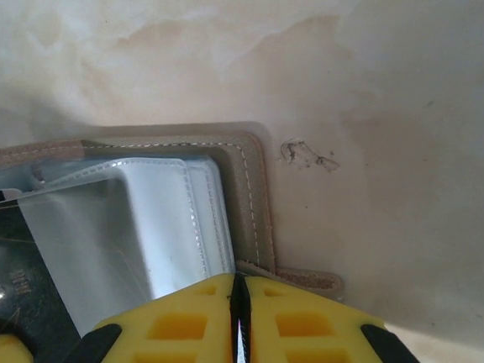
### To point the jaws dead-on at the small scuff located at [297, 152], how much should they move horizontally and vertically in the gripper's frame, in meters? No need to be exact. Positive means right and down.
+0.01, -0.04

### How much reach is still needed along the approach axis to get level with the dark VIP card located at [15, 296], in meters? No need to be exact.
0.02

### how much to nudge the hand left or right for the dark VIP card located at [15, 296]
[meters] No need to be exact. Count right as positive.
-0.09

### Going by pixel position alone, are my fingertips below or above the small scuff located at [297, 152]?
below

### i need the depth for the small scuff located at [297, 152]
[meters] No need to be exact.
0.08

